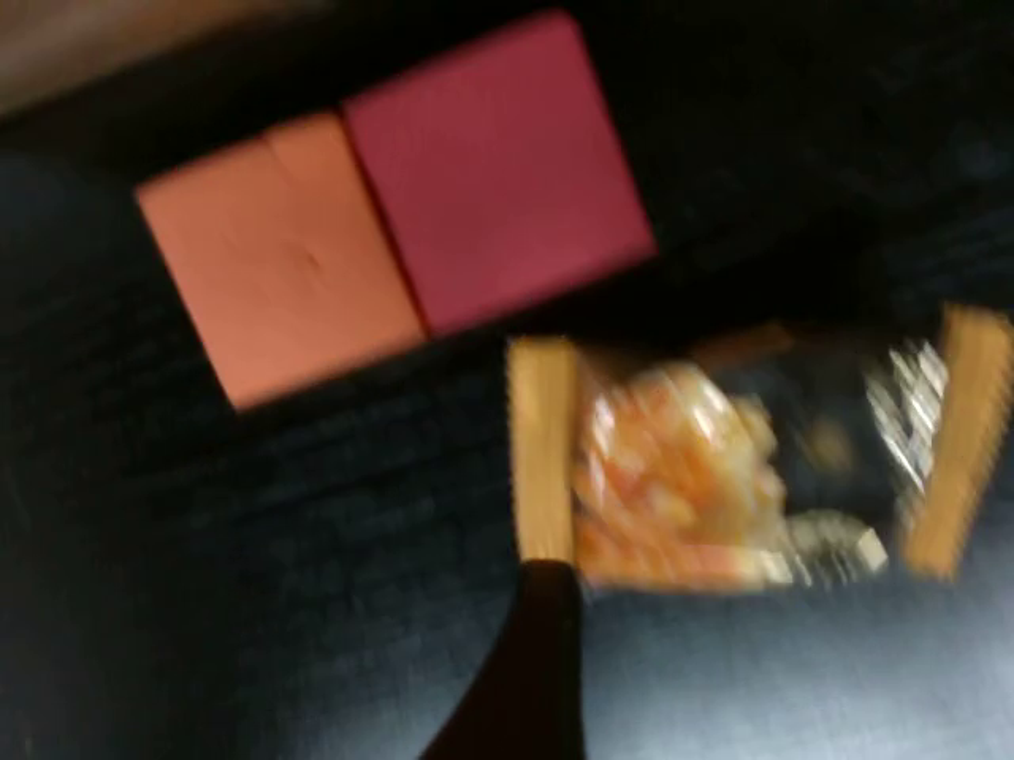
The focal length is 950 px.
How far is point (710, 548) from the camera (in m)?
0.161
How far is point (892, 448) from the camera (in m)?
0.156
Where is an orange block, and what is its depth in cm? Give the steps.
Pixel: (278, 262)
Edges: (234, 148), (325, 376)
Apparent size = √((325 - 234)² + (376 - 148)²) = 245 px
True size ≈ 4.0 cm
Depth = focal length × true size / apparent size = 950 × 4.0 / 245 = 15.5 cm
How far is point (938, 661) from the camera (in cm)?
19.3
